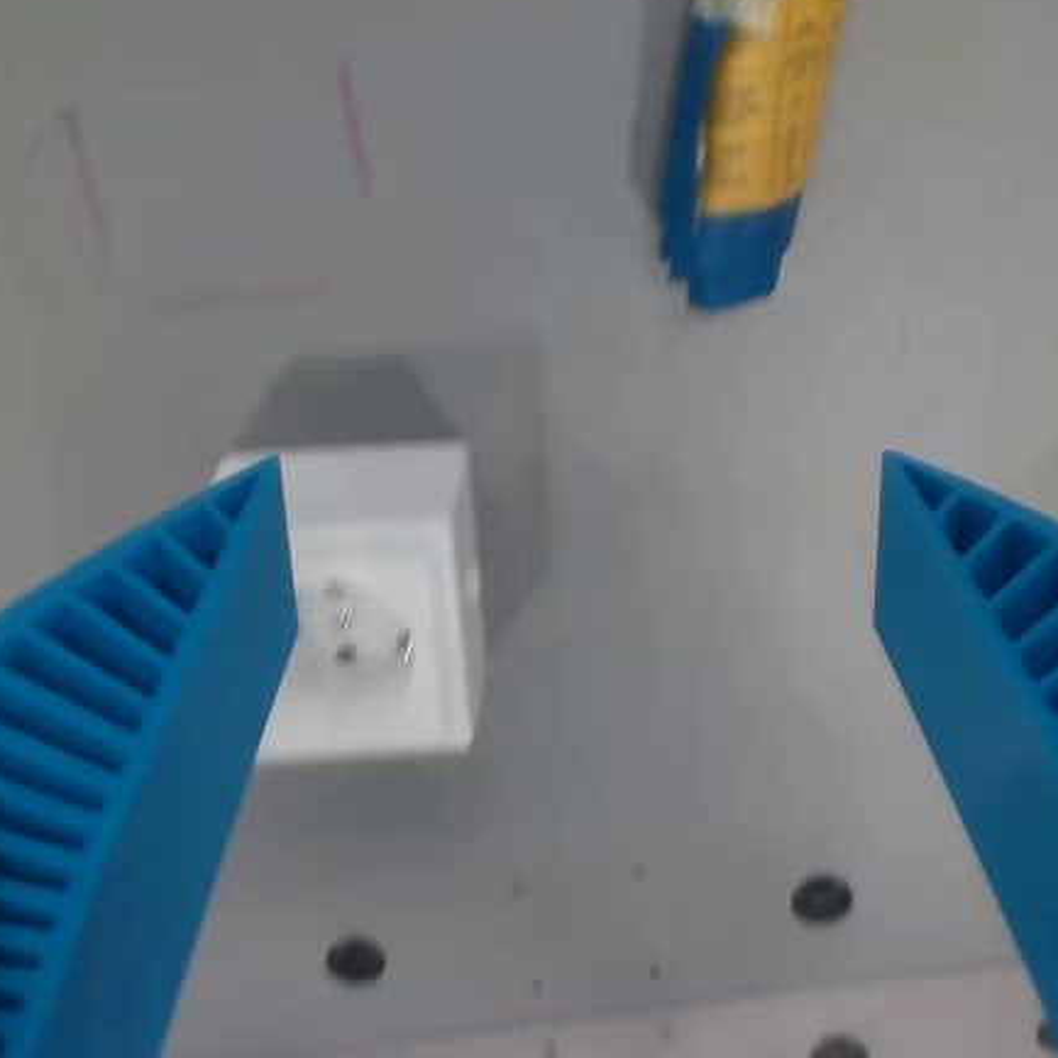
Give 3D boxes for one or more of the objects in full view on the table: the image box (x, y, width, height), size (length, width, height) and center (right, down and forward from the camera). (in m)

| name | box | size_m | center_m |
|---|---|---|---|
| white box | [217, 362, 269, 403] | [0.084, 0.062, 0.051] | [-0.043, 0.008, 0.370] |

